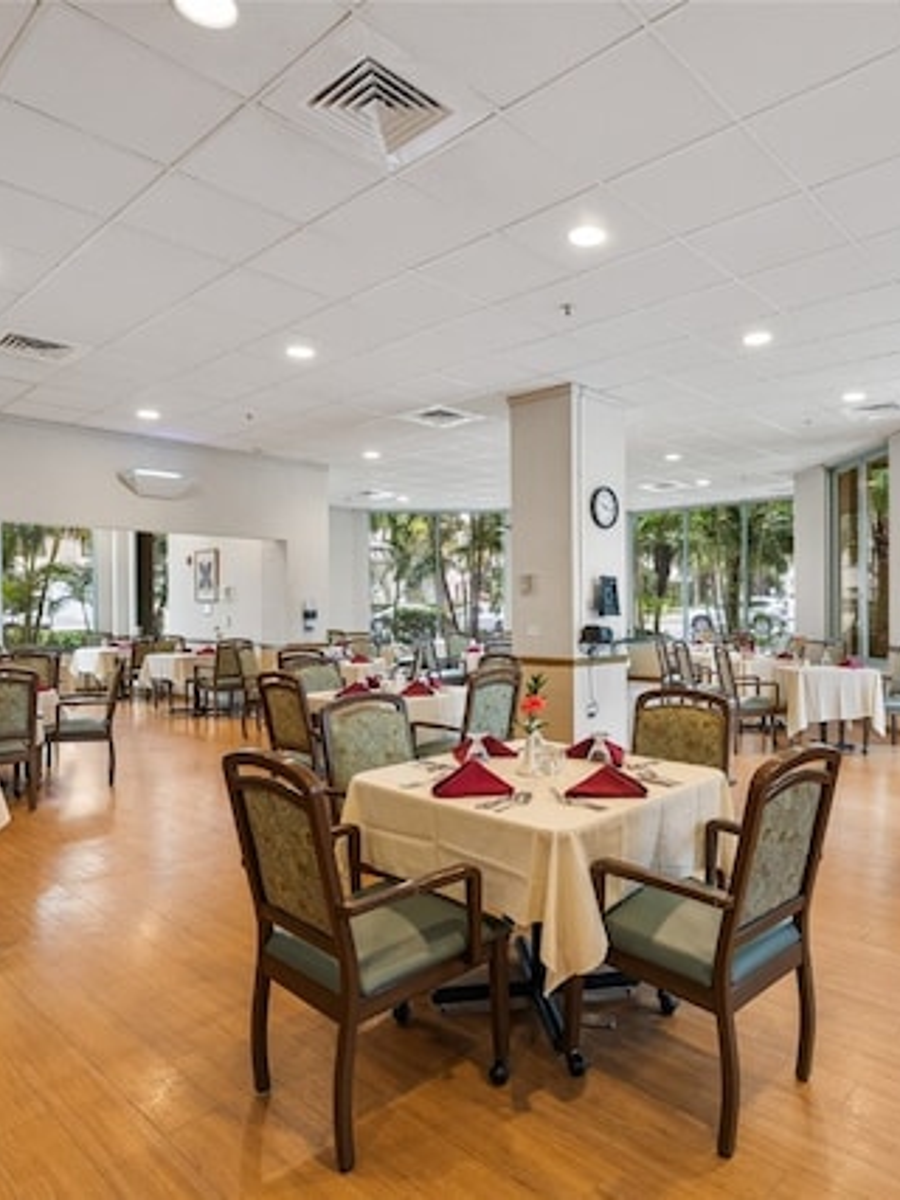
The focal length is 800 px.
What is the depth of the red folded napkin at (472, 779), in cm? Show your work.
Edge pixels: (430, 790), (512, 787)
Real span: about 28.2 cm
Span in the image = sqrt((512 - 430)^2 + (790 - 787)^2) = 82 px
Depth = focal length * real span / span in the image = 800 * 28.2 / 82 = 275.1 cm
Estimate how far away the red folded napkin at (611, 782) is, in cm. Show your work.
Edge pixels: (566, 790), (647, 789)
Real span: about 27.4 cm
Span in the image = sqrt((647 - 566)^2 + (790 - 789)^2) = 81 px
Depth = focal length * real span / span in the image = 800 * 27.4 / 81 = 270.6 cm
